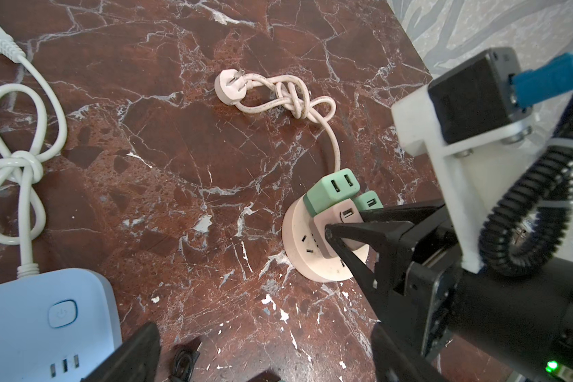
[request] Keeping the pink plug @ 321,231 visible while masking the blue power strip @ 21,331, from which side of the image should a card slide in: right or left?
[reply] Left
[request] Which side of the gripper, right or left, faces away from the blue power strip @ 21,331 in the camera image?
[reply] Right
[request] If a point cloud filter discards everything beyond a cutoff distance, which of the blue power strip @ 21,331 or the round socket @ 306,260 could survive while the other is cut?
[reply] The blue power strip
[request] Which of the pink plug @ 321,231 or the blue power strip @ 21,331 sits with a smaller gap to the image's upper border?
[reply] The pink plug
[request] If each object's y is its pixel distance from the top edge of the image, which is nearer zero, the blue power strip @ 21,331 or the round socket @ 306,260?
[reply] The round socket
